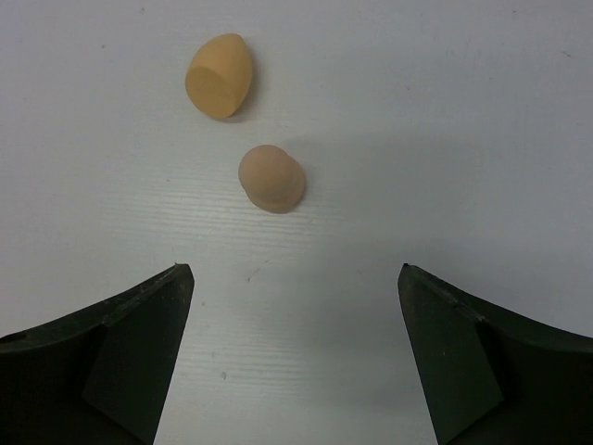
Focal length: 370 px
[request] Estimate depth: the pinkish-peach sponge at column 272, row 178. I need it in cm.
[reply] 20.5 cm
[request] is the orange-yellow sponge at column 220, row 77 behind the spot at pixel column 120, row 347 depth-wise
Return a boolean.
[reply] true
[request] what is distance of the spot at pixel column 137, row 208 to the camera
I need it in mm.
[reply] 257 mm
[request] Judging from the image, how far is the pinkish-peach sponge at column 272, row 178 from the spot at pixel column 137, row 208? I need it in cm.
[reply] 11.2 cm
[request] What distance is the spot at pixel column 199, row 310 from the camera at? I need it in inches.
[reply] 9.9 in
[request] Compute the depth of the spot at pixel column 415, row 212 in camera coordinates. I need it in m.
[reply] 0.244 m
